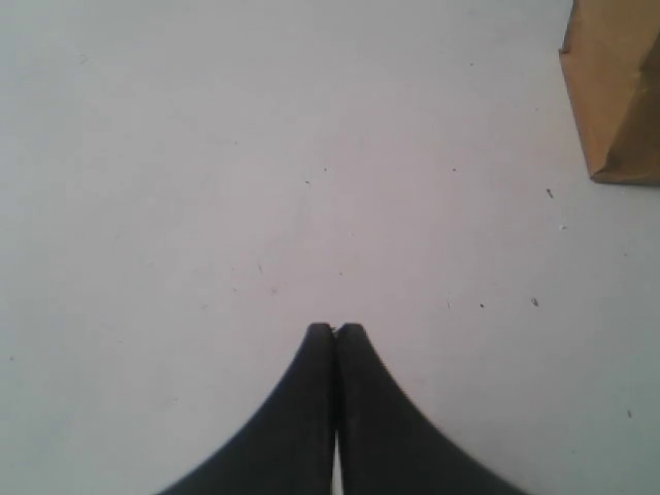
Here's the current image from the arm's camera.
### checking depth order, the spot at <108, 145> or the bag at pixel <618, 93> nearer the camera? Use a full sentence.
In this photo, of the spot at <108, 145> and the bag at pixel <618, 93>, the one closer to the camera is the bag at pixel <618, 93>.

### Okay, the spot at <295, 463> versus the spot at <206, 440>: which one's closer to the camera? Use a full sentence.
In the comparison between the spot at <295, 463> and the spot at <206, 440>, the closer to the camera is the spot at <295, 463>.

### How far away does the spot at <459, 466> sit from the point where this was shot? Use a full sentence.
The estimated depth of the spot at <459, 466> from the camera is 6.4 cm.

